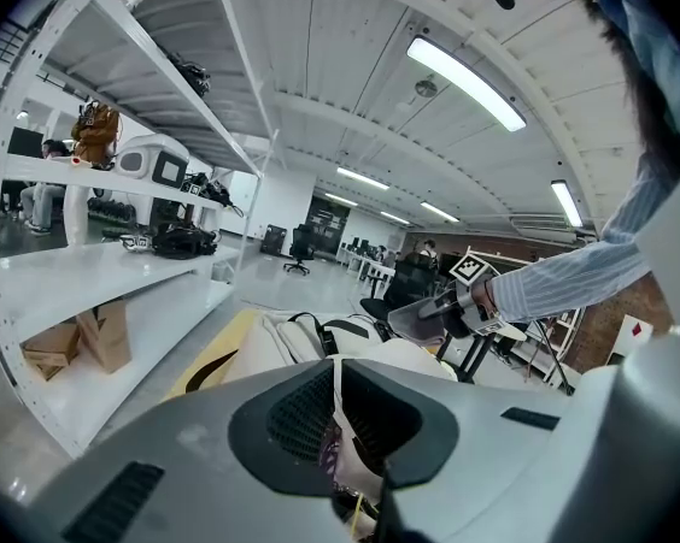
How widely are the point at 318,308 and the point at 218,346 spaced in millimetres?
2312

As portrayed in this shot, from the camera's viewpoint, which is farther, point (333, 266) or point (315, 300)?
point (333, 266)

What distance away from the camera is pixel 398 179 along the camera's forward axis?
411.3 cm

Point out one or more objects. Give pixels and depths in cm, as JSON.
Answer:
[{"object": "backpack", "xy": [295, 337], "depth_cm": 24.7}]

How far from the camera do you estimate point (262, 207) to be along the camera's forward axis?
4.87 meters

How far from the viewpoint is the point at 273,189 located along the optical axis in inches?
189.66

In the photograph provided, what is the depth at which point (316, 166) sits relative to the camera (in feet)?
14.84

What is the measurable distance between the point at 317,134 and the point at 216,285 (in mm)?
3252

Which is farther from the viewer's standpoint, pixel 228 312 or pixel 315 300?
pixel 315 300

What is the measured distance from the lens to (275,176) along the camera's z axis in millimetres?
4747

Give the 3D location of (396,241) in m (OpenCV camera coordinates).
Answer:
(1.674, -0.900, 5.312)

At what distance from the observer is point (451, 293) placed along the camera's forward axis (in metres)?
0.37

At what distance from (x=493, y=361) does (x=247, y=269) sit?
4591mm

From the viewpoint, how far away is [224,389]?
6.0 cm

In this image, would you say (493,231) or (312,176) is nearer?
(493,231)

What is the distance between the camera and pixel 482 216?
149.96 inches

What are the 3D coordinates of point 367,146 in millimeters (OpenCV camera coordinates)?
(518, -2345, 3020)

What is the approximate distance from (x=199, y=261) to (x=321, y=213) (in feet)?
14.50
